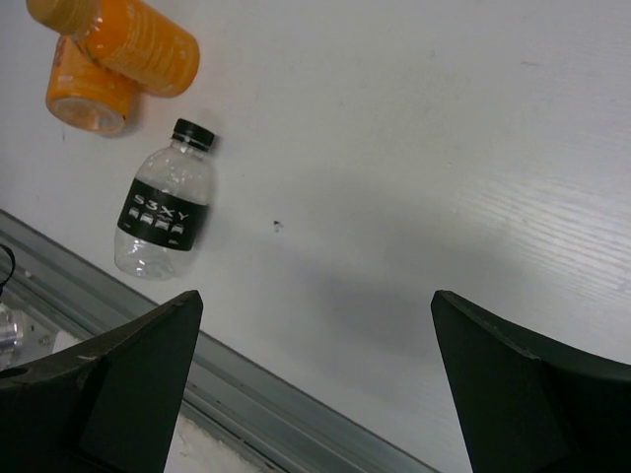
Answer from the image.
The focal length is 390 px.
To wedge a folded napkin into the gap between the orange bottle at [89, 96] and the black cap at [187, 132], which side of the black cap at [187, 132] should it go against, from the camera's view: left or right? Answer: Left
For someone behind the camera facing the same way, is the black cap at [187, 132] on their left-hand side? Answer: Yes
